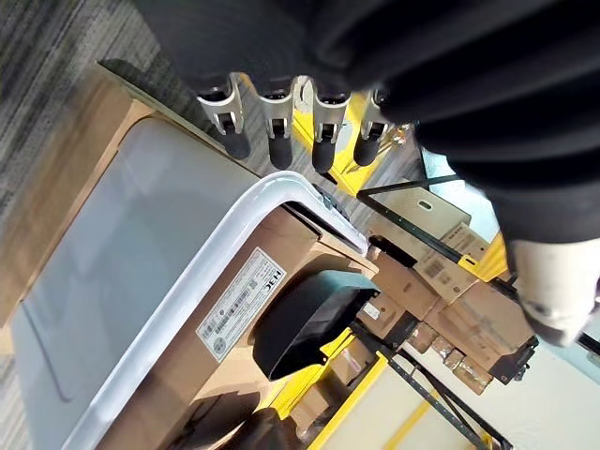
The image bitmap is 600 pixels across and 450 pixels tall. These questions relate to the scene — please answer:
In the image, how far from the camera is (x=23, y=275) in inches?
19.40

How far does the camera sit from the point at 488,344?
1.448 metres

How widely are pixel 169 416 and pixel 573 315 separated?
381 mm

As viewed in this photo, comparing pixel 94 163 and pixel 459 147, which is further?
pixel 94 163

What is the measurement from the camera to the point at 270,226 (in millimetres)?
316

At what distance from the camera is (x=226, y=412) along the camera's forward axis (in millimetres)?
409

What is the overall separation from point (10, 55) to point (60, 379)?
484 mm

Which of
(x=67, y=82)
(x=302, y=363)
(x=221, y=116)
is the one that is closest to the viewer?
(x=221, y=116)

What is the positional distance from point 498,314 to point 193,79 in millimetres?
1593

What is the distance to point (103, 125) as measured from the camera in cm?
47.2

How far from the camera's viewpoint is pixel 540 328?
86 mm

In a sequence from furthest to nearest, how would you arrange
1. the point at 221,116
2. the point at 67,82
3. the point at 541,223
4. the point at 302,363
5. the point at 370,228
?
1. the point at 370,228
2. the point at 67,82
3. the point at 302,363
4. the point at 221,116
5. the point at 541,223

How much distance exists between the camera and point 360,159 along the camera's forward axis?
0.578 ft

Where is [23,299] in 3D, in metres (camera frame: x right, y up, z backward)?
(-0.475, -0.098, -0.485)

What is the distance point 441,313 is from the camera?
1.750 meters

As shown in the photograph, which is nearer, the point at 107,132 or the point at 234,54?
the point at 234,54

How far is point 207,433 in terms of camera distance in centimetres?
39.9

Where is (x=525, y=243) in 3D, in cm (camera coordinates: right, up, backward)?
(5.1, 0.0, -6.7)

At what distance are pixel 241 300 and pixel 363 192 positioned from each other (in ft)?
2.446

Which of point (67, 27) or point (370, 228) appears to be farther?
point (370, 228)

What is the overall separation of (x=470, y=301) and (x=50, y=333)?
150.6 cm

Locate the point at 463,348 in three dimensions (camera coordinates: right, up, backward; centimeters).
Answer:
(89.6, -60.7, -164.4)

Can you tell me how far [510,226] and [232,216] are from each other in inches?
10.21
